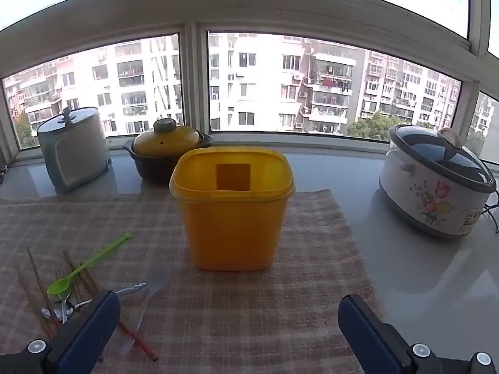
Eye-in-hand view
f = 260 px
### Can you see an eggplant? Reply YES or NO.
NO

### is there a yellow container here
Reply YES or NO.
YES

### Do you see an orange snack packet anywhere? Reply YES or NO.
NO

